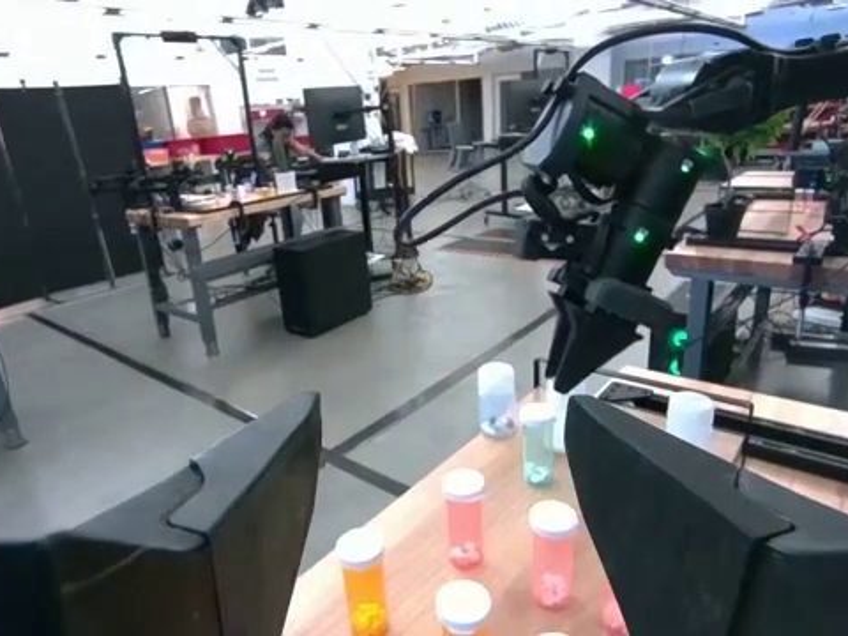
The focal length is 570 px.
Along the camera's viewing axis, the translucent pink bottle at (463,483) is 36.3 cm out.
The side offset from the fingertips to the translucent pink bottle at (463,483) works out to 2.8 cm right.
Centering the tool tip on the white cap at (463,601) calls for a sideways translation of 1.9 cm right.
The camera sees the white cap at (463,601) at a depth of 27.5 cm.
